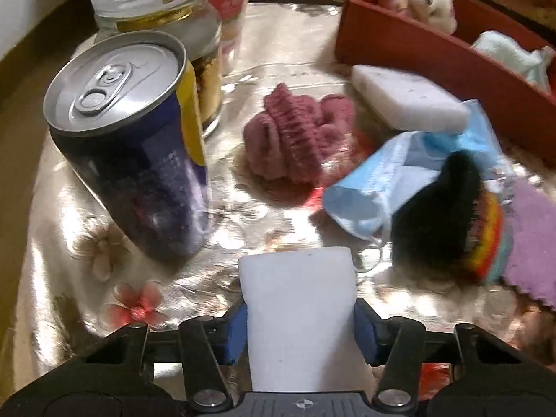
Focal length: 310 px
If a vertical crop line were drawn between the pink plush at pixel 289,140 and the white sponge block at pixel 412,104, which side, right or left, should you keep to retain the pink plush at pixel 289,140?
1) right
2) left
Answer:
2) left
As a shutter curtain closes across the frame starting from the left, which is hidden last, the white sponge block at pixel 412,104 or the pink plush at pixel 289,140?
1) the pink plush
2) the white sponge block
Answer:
2) the white sponge block
